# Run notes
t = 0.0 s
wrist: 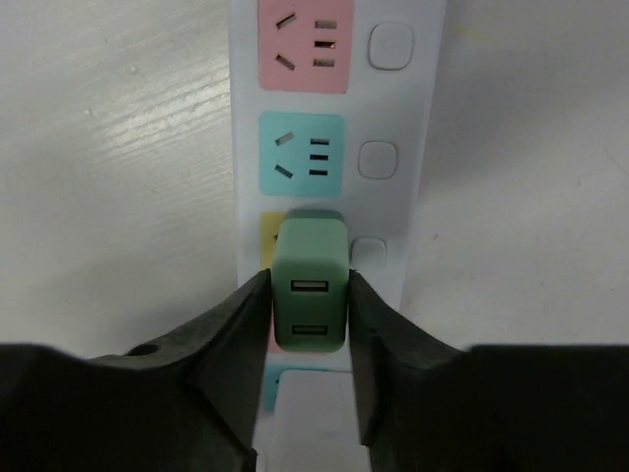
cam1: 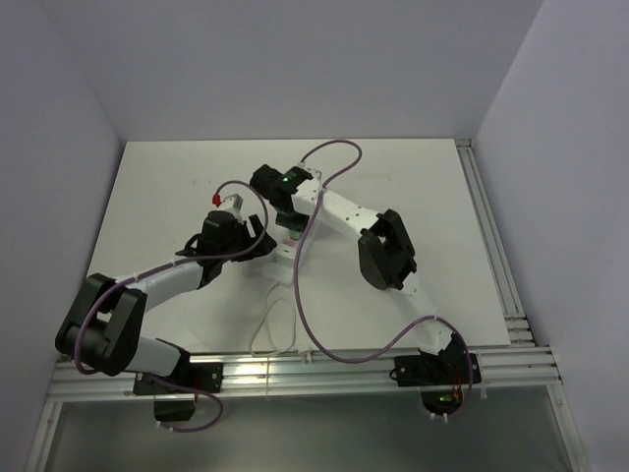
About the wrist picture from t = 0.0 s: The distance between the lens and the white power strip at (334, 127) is 14.9 centimetres.
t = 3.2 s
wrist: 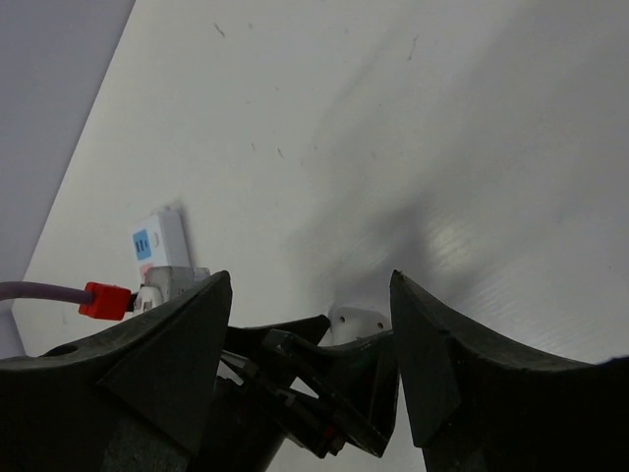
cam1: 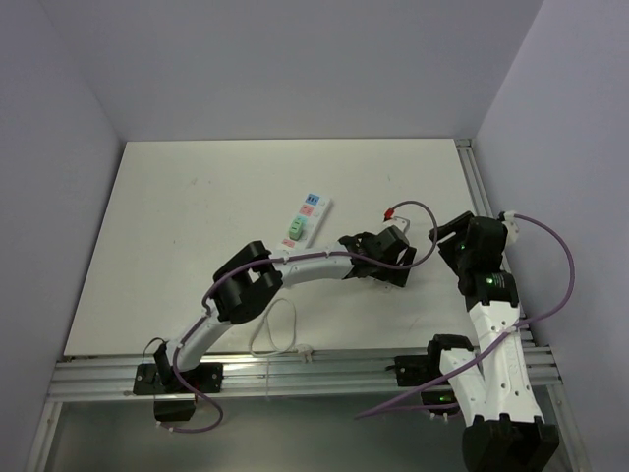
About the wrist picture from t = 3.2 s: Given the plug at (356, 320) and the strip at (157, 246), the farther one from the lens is the strip.
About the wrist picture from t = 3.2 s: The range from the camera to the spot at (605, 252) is 22.9 centimetres.
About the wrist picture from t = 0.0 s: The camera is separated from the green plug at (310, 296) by 13.4 centimetres.
